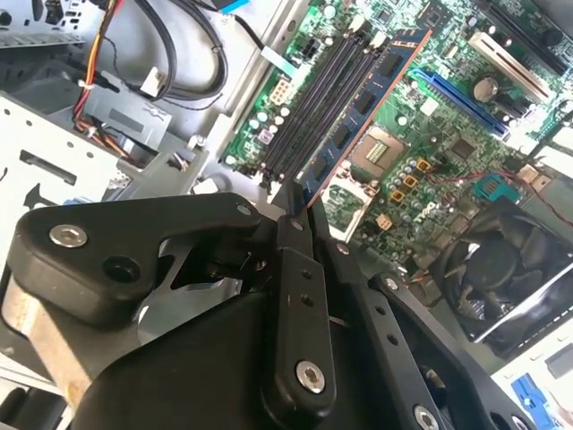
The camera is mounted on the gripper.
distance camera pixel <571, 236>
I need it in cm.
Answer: Pixel <571, 236> lies at roughly 25.0 cm from the camera.
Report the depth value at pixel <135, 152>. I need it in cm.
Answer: The estimated depth of pixel <135, 152> from the camera is 32.7 cm.
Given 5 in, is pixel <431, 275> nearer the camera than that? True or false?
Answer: False
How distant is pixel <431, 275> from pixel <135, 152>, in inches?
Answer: The distance separating pixel <135, 152> and pixel <431, 275> is roughly 11.7 in.
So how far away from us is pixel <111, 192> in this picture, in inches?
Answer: In camera coordinates, pixel <111, 192> has a depth of 8.2 in.
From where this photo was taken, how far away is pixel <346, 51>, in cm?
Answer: The distance from the camera to pixel <346, 51> is 28.3 cm.
